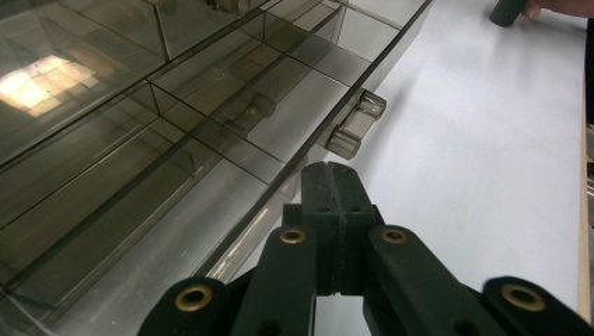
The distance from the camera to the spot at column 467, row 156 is 0.19 m.
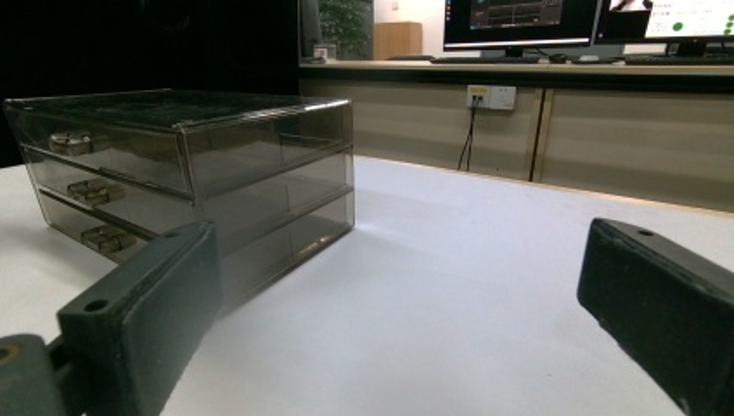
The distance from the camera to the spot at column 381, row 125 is 1.26 m.
